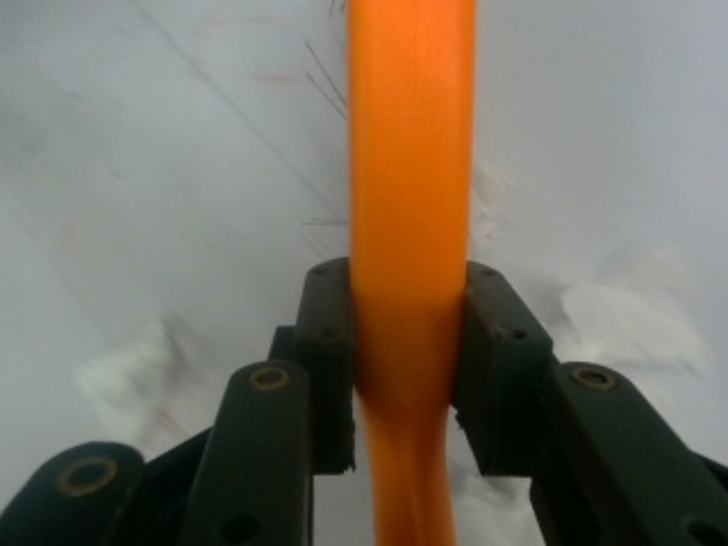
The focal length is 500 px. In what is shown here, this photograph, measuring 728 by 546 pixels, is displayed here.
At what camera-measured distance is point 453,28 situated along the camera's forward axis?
7.9 cm

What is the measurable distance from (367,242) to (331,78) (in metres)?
0.10

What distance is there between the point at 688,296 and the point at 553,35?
89 millimetres

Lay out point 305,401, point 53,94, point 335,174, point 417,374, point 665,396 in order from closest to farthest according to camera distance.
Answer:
1. point 305,401
2. point 417,374
3. point 665,396
4. point 335,174
5. point 53,94

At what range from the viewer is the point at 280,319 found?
165 millimetres

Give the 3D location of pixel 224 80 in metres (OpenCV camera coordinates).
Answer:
(-0.051, -0.070, 0.178)

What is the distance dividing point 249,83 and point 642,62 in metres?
0.13

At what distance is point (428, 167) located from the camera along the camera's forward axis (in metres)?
0.08

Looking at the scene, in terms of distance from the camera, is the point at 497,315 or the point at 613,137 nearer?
the point at 497,315

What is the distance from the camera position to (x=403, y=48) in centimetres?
8.0

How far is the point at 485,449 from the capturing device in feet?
0.26

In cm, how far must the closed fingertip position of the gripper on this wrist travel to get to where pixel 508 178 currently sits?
6.9

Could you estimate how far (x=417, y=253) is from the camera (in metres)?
0.09

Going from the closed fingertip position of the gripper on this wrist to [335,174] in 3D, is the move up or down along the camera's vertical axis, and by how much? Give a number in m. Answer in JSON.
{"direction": "up", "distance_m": 0.042}

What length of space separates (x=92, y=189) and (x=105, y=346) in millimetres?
59

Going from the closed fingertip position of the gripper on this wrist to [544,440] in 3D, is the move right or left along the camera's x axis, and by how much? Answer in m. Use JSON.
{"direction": "right", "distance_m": 0.021}

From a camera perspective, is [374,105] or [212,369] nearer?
[374,105]

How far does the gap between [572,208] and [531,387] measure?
0.09m

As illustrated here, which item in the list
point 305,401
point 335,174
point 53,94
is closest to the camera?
point 305,401

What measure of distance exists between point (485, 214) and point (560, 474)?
0.10 m

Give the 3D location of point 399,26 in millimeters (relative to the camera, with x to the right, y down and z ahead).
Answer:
(6, -40, 79)

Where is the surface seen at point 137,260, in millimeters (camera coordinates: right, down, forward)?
(-82, -5, 177)

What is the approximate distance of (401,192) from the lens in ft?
0.28

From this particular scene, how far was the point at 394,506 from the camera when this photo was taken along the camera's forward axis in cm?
9.9

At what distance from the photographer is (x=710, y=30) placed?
0.15 meters

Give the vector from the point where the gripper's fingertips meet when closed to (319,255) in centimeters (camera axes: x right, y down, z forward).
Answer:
(-2.2, -1.4, 5.0)

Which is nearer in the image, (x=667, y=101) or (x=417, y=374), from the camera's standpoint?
(x=417, y=374)
